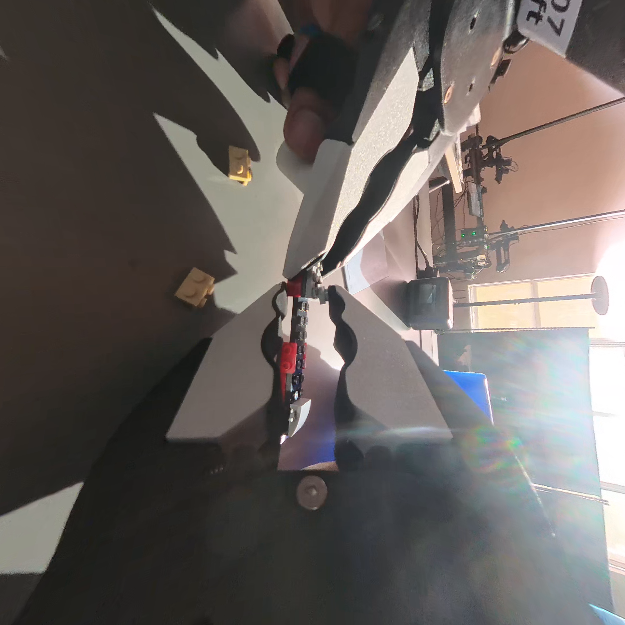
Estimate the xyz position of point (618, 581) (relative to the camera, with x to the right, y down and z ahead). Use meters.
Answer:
(3.119, 2.741, 2.668)

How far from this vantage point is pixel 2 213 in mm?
72

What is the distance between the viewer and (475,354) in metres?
3.143

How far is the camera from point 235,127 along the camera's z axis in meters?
0.145

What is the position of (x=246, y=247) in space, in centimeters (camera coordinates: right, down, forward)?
(-3.7, -3.6, 14.5)

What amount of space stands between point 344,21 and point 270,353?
13.8cm

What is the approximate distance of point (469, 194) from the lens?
245.3 cm

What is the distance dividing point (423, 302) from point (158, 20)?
38.4 centimetres

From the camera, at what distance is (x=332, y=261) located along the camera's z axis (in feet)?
0.509

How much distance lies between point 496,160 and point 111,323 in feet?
12.008

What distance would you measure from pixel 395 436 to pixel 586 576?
185.49 inches

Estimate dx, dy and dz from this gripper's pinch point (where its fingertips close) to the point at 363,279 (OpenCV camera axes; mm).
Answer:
(55, -20, 123)

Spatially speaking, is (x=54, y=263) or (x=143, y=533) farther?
(x=54, y=263)

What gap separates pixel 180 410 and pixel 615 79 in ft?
0.652

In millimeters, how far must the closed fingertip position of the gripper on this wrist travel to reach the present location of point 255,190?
65

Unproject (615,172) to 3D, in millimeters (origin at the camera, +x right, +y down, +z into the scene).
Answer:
(3017, -1392, 2612)

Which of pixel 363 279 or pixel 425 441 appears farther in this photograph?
pixel 363 279

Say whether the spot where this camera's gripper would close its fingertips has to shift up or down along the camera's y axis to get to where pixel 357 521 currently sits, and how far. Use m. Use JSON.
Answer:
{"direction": "down", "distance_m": 0.052}

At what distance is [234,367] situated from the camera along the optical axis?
0.083 metres

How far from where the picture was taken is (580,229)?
113.89 inches

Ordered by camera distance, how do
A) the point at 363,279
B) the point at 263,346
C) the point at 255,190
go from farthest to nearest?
the point at 363,279 > the point at 255,190 > the point at 263,346

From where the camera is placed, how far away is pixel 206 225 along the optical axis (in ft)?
0.413

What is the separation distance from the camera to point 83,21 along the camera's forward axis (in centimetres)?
9.0

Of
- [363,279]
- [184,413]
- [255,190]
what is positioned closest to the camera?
[184,413]

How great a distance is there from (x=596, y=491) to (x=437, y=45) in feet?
14.198

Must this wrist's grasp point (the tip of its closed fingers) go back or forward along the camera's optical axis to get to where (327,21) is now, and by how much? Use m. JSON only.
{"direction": "back", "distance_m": 0.037}
